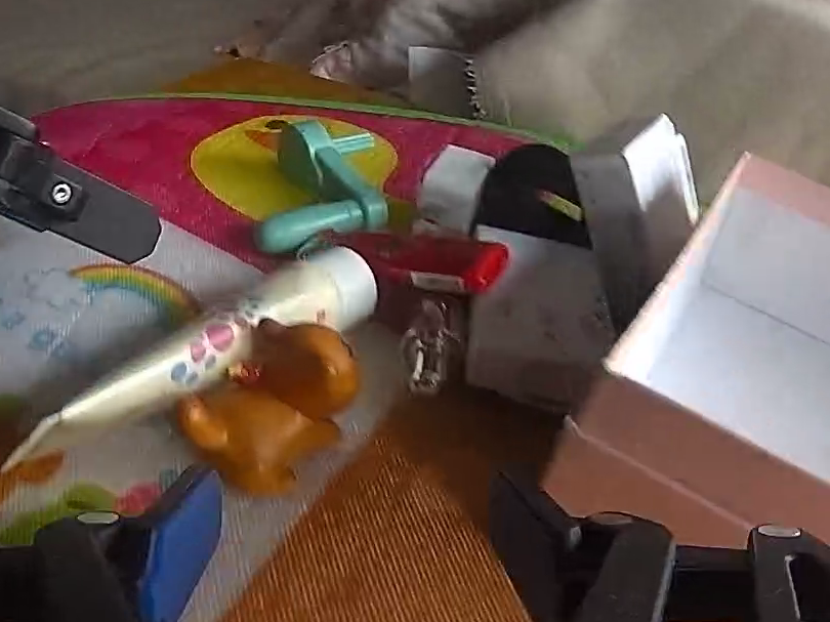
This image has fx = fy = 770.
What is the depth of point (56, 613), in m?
0.069
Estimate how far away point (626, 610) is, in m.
0.072
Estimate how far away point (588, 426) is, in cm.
15.9
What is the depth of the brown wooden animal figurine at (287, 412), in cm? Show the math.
True size ~ 3.1 cm
Endpoints: (240, 366), (323, 447)
Apparent size = sqrt((323 - 240)**2 + (447 - 366)**2) = 116 px
Depth = focal length * true size / apparent size = 770 * 3.1 / 116 = 20.6 cm
